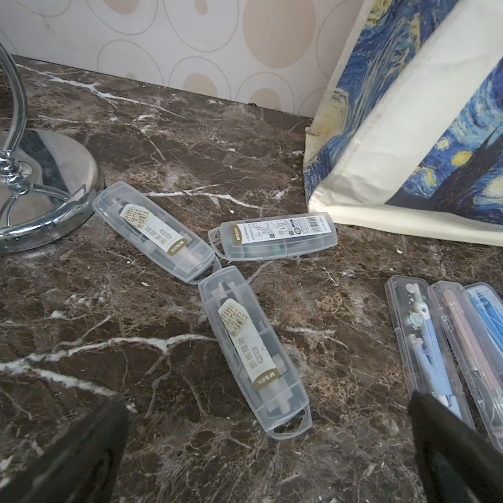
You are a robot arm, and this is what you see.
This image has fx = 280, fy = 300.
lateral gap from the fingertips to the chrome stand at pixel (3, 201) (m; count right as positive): -0.24
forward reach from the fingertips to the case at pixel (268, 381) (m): 0.09
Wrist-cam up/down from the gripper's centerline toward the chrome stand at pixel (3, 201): up
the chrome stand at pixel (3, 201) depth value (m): 0.25
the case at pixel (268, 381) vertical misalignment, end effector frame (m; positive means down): 0.09
